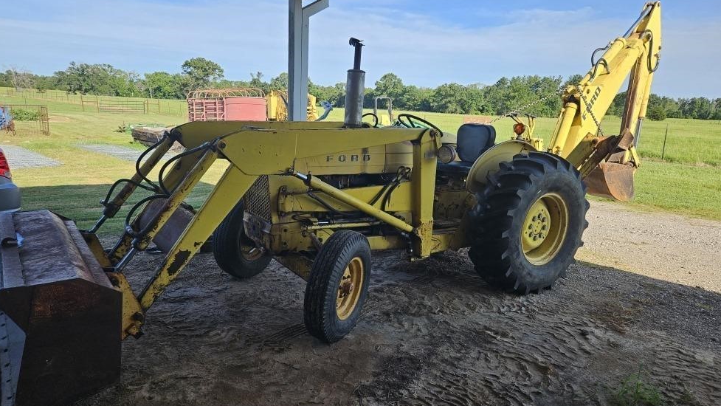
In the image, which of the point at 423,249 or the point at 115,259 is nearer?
the point at 115,259

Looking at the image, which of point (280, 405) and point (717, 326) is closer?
point (280, 405)

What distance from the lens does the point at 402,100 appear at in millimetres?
33057

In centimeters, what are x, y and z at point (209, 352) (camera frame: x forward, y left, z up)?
(335, 99, -98)

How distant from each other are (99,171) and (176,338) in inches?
376

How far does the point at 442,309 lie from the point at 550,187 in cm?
149

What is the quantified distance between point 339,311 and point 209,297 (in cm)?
127

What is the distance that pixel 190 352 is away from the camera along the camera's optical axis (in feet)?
10.9

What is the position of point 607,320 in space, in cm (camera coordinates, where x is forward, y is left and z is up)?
(421, -204, -96)

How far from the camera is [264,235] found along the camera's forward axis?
3.88 m

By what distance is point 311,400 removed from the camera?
285 centimetres

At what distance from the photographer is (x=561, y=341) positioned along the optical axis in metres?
3.77

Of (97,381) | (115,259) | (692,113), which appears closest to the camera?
(97,381)

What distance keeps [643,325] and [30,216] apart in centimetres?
463

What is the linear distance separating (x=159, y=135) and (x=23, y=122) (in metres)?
9.01

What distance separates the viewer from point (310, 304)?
3.35 meters

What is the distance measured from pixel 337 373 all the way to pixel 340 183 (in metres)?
1.62

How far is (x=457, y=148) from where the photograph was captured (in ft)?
17.4

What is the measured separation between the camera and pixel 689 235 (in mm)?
7748

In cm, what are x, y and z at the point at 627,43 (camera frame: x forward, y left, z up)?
(602, -314, 187)

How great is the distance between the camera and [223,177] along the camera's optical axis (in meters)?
3.12

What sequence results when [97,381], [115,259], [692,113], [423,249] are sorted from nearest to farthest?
[97,381] < [115,259] < [423,249] < [692,113]
